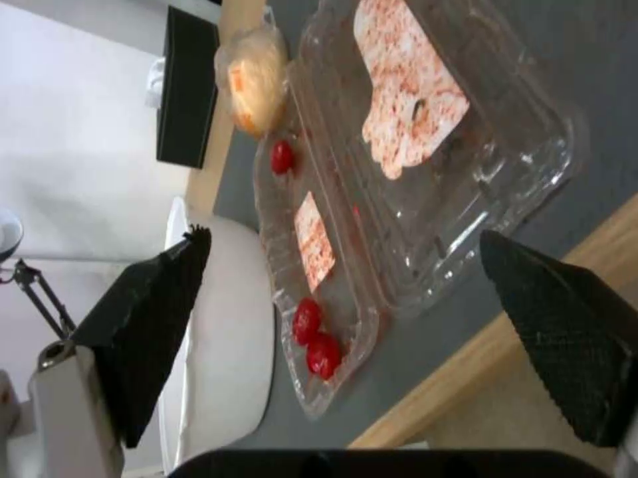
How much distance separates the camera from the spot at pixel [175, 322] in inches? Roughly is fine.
around 4 in
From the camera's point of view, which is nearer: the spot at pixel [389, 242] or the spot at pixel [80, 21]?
the spot at pixel [389, 242]
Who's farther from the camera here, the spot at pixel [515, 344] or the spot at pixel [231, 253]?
the spot at pixel [231, 253]
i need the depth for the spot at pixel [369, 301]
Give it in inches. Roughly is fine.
around 9 in
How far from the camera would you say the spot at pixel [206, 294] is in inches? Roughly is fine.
around 11 in
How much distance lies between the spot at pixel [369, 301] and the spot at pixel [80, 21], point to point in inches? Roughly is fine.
around 28 in
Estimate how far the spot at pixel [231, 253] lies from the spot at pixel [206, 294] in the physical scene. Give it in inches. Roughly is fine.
around 2 in
